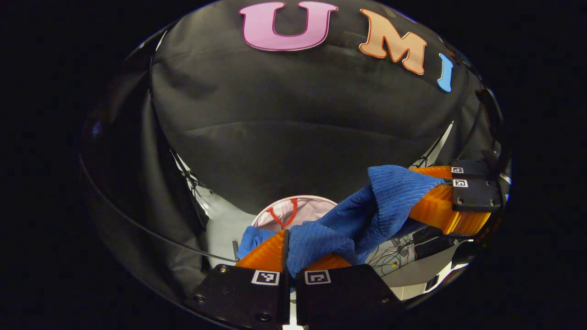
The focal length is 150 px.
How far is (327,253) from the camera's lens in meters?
0.09

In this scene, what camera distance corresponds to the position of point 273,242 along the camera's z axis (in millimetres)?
108

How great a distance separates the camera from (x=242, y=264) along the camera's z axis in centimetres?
7.5

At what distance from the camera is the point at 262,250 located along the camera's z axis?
0.314ft

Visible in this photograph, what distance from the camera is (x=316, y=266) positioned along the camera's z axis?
0.08 m

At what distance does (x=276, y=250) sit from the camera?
0.10 meters

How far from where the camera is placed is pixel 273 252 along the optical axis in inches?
3.65

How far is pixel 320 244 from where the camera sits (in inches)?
3.66
